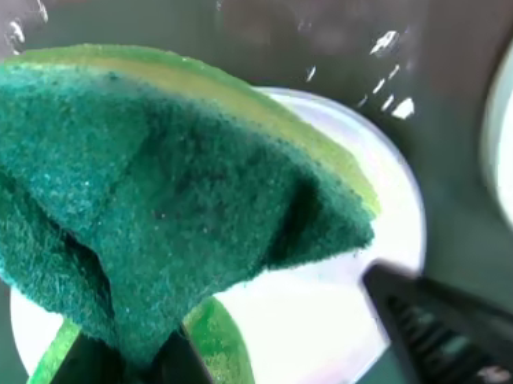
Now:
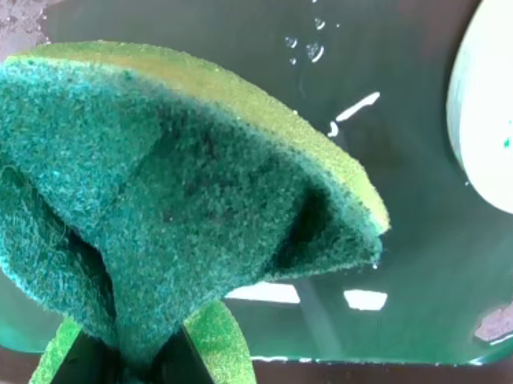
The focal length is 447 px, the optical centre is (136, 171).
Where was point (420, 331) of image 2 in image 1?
out of view
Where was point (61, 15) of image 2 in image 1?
[38, 32]
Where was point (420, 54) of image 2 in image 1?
[434, 92]
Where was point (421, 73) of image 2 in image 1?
[435, 113]
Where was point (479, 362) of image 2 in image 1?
out of view
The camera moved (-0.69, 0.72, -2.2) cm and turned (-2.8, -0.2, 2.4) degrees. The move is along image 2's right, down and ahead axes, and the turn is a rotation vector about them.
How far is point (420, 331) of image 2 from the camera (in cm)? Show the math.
Same point in image 1: out of view, so can't triangulate
Estimated depth ≈ 29.3 cm
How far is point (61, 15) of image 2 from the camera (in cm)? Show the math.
Same point in image 1: (38, 32)
Lens distortion: small
With the camera's turn undone = (38, 32) rotated by (2.8, 0.2, -2.4) degrees = (32, 12)
Parallax in x = 32 − 61 = -29 px
Pixels from centre = 32 − 136 = -104 px
Depth = (focal length × move right − pixels from centre × move ahead) / parallax = (447 × (-0.69) − (-104) × (-2.2)) / (-29) = (-308.43 − 228.8) / (-29) = -537.23 / (-29) = 18.5 cm
